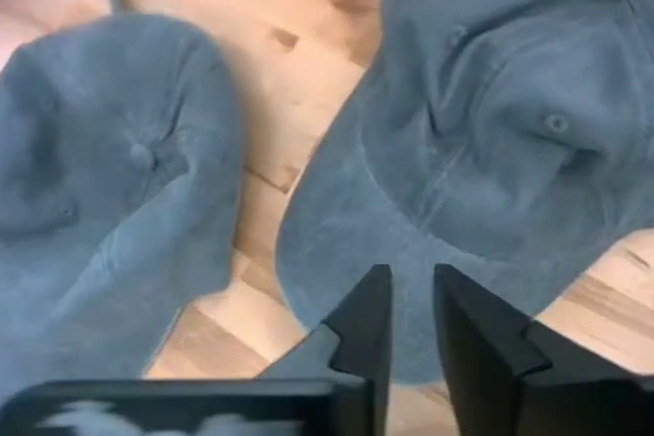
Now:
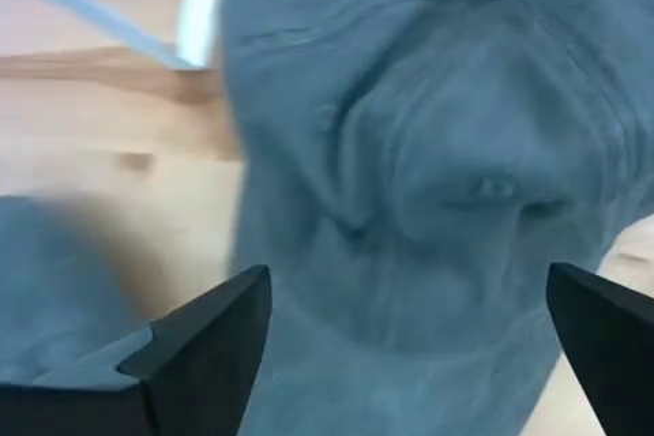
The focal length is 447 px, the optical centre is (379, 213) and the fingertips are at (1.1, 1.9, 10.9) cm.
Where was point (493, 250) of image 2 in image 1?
[534, 177]
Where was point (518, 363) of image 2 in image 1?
[521, 283]
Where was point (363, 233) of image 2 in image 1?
[443, 135]
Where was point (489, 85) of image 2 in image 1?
[582, 53]
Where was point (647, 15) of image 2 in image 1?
out of view
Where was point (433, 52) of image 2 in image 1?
[550, 20]
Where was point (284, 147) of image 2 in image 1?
[420, 45]
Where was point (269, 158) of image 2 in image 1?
[404, 51]
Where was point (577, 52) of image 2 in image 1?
out of view
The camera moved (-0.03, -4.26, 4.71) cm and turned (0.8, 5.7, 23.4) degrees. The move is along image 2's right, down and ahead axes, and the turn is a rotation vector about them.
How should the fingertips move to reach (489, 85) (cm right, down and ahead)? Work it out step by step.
Match in image 1: (582, 53)
Lens distortion: small
With the camera's turn undone = (582, 53) rotated by (-0.8, -5.7, -23.4) degrees = (456, 9)
Disparity in y = 9 - 85 = -76 px
Pixels from centre = 9 - 213 = -204 px
Depth = (focal length · move down - pixels from centre · move ahead) / disparity = (447 · (-4.26) - (-204) · 4.71) / (-76) = (-1904.22 - (-960.84)) / (-76) = -943.38 / (-76) = 12.4 cm
Right of the camera = (x - centre x) · depth / focal length = (489 - 379) · 12.4 / 447 = 3.1 cm
Down from the camera = (y - centre y) · depth / focal length = (85 - 213) · 12.4 / 447 = -3.6 cm
From the fingertips = (right, down, depth) - fingertips = (3.1, -3.6, 12.4) - (1.1, 1.9, 10.9) = (2.0, -5.5, 1.5) cm
Between the fingers? no
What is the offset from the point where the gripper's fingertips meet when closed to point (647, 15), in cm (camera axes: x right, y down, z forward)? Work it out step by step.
Match in image 1: out of view, so can't triangulate
Depth ≈ 12.4 cm
Right of the camera = (x - centre x) · depth / focal length = (647 - 379) · 12.4 / 447 = 7.4 cm
Down from the camera = (y - centre y) · depth / focal length = (15 - 213) · 12.4 / 447 = -5.5 cm
From the fingertips = (right, down, depth) - fingertips = (7.4, -5.5, 12.4) - (1.1, 1.9, 10.9) = (6.3, -7.4, 1.5) cm
Between the fingers? no
